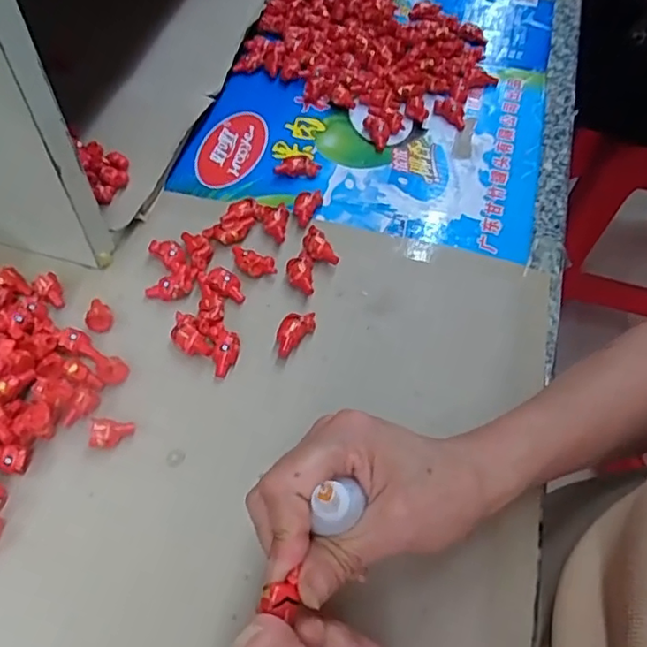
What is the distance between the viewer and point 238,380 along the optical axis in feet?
1.260

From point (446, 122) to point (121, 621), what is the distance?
45.5cm

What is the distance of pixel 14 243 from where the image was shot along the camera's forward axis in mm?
443

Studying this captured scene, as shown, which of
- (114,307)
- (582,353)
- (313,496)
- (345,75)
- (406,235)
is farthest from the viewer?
(582,353)

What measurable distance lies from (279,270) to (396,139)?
0.593 feet

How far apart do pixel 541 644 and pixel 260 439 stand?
0.623ft

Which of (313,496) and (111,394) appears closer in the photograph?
(313,496)

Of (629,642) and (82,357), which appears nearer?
(629,642)

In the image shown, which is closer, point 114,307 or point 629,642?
point 629,642

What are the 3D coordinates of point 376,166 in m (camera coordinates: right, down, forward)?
(0.044, -0.132, 0.499)

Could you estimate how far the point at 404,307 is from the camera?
423mm

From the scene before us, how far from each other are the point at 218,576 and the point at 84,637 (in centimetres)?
7.2

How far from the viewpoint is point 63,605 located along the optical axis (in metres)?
0.309

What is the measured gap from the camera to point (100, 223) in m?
0.408

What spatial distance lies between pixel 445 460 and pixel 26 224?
13.25 inches

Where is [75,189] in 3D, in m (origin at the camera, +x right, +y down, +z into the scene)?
(-0.158, -0.085, 0.376)

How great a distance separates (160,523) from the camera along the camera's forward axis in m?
0.334

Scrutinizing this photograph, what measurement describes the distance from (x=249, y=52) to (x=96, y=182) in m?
0.215

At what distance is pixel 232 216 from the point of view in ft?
1.466

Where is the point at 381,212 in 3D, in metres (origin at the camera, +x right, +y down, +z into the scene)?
(0.046, -0.088, 0.470)

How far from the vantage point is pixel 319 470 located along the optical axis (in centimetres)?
24.9

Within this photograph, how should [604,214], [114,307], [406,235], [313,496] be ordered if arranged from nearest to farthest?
[313,496] → [114,307] → [406,235] → [604,214]

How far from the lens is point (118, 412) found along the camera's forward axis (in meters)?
0.368
